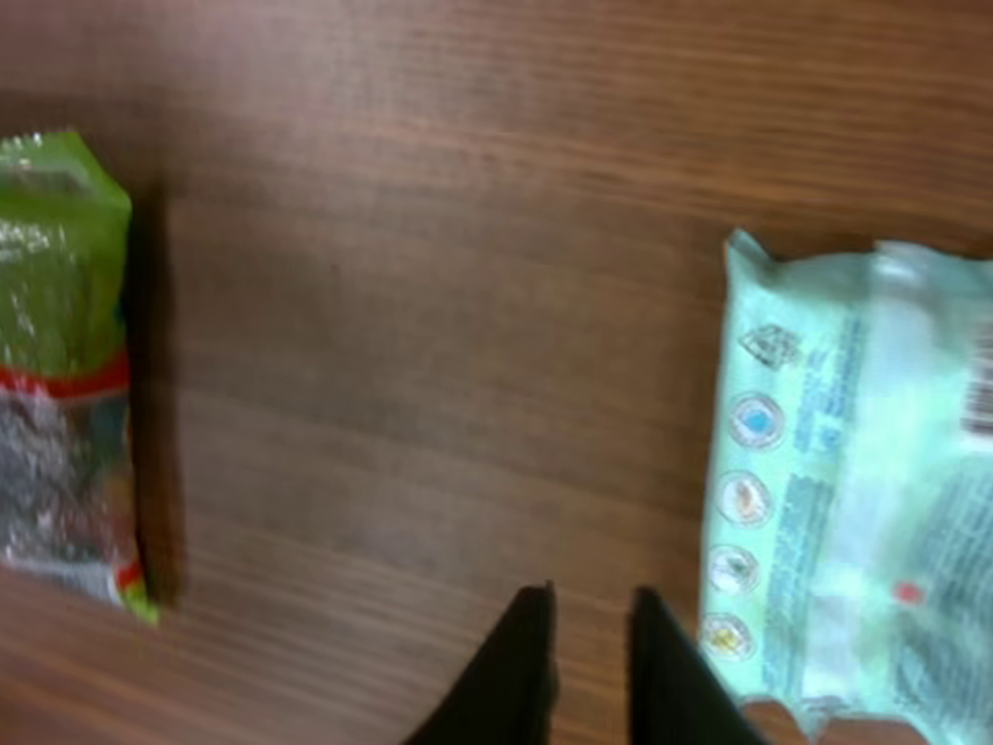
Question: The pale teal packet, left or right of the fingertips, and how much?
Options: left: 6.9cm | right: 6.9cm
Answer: right: 6.9cm

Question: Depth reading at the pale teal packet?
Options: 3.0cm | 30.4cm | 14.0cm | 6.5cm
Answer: 14.0cm

